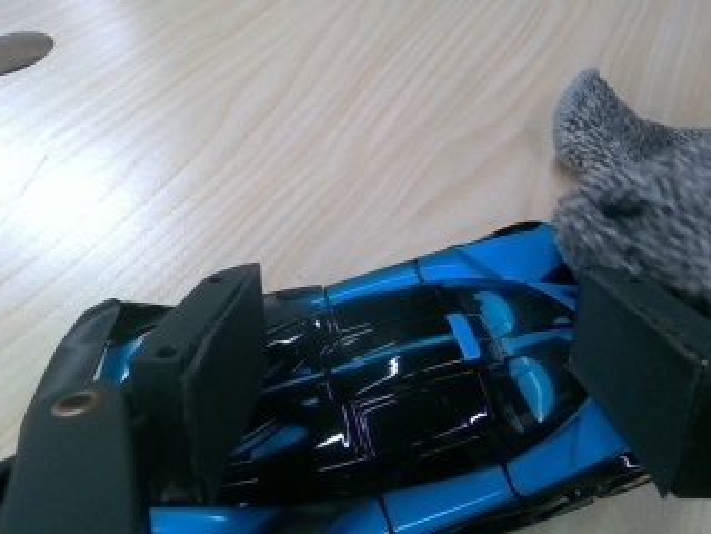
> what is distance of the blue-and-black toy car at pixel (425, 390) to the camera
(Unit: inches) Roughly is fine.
3 inches
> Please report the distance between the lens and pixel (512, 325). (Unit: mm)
96 millimetres
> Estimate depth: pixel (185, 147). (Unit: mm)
205 millimetres
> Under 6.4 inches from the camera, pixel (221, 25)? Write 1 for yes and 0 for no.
0
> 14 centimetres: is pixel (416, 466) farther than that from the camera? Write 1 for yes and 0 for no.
0
